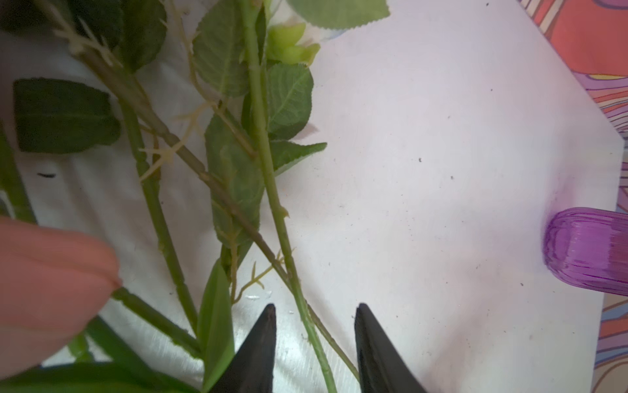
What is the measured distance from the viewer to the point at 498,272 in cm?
27.0

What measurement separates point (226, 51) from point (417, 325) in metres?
0.248

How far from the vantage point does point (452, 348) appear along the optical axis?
0.236 meters

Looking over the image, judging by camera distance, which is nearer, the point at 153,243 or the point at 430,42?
the point at 153,243

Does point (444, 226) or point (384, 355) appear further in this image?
point (444, 226)

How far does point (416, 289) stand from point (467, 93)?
193 millimetres

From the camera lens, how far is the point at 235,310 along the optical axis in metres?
0.135

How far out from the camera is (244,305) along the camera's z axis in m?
0.137

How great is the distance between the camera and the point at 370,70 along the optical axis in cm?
17.2

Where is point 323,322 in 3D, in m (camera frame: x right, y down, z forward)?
(0.006, 0.090, 0.164)

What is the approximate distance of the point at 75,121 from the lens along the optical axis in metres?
0.091

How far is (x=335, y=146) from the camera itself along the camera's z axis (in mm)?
161

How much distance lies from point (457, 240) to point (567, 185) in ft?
0.945

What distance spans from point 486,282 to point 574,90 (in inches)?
13.27

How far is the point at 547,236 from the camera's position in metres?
0.319

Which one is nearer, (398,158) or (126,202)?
(126,202)

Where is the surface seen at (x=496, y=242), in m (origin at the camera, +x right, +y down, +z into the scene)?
(0.218, 0.056, 0.265)

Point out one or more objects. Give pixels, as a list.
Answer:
- green stem (282,231)
- thinner twig (210,180)
